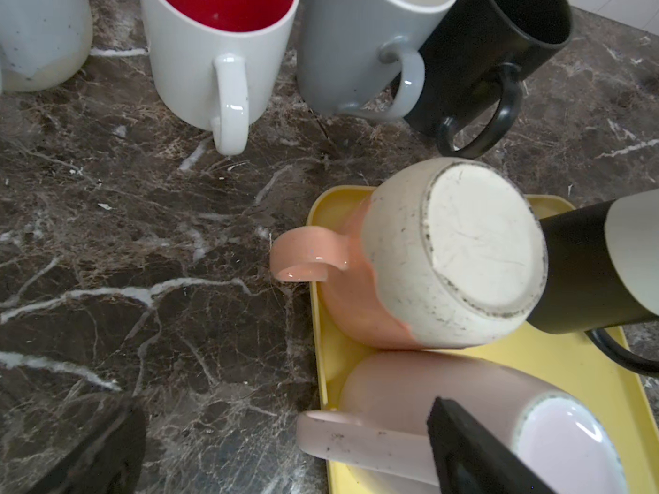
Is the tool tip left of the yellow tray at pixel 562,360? yep
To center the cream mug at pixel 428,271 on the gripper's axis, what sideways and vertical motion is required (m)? The gripper should go 0.058 meters to the right and 0.021 meters up.
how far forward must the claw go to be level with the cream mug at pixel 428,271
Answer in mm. 46 millimeters from the fingertips.
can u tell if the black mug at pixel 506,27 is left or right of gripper Right, as far as I can tell.
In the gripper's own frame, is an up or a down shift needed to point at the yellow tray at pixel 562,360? The gripper should go down.
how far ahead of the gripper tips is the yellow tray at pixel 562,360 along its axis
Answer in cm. Approximately 12.0 centimeters.
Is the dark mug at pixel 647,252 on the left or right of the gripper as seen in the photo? For the dark mug at pixel 647,252, it's right.
